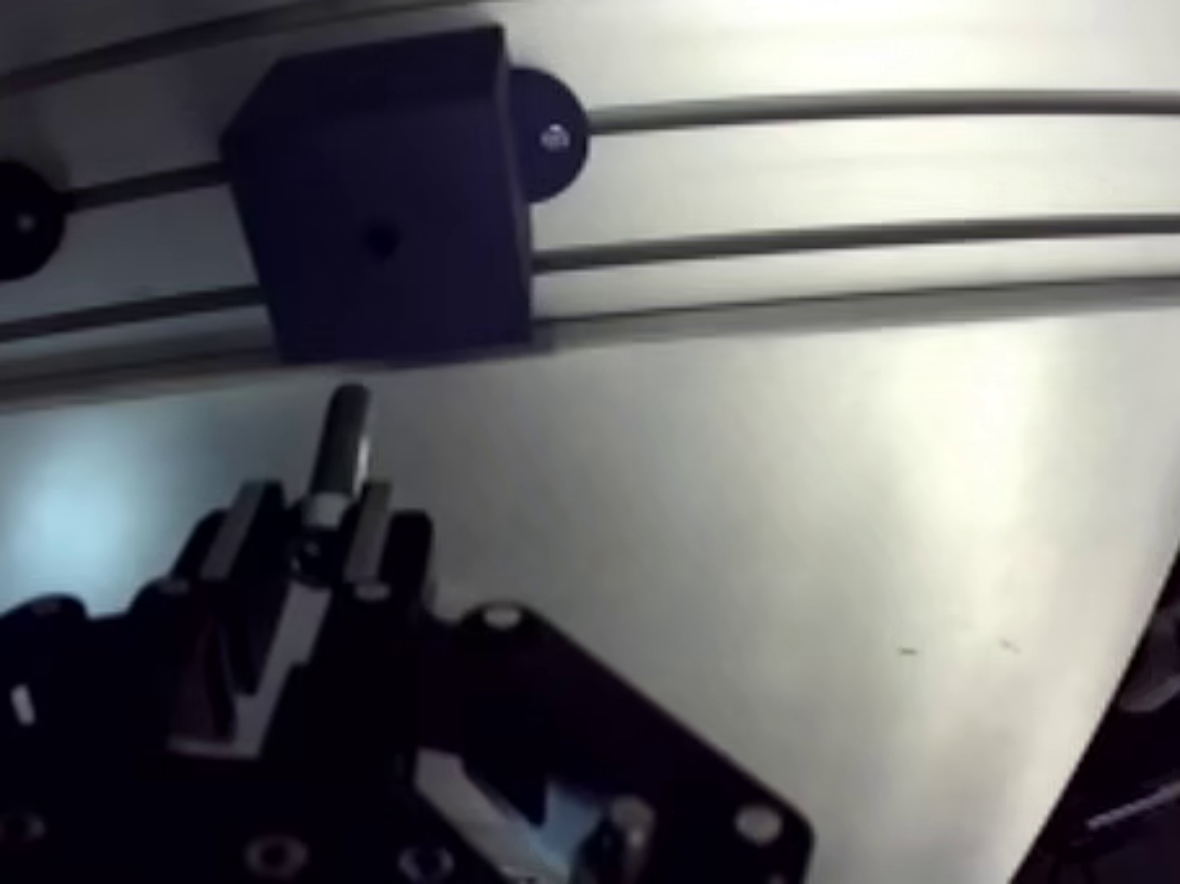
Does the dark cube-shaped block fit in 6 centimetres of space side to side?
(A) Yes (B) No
B
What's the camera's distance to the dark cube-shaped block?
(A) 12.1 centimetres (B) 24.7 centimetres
B
